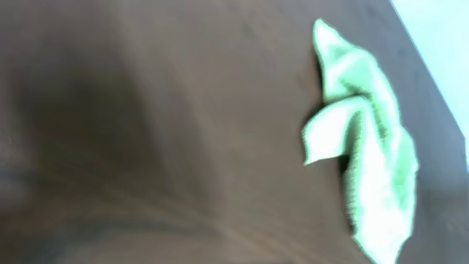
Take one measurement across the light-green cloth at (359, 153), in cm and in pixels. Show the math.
Real span ≈ 29.3 cm
Edge pixels: (313, 36), (398, 253)
Span in the image = √((398 − 313)² + (253 − 36)²) = 233 px
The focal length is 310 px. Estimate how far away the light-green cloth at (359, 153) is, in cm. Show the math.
Depth = focal length × real span / span in the image = 310 × 29.3 / 233 = 39.0 cm
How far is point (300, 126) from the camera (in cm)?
32.3
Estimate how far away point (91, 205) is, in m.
0.172
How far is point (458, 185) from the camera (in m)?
0.813
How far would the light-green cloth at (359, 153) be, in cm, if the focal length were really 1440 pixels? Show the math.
Depth = focal length × real span / span in the image = 1440 × 29.3 / 233 = 181.1 cm
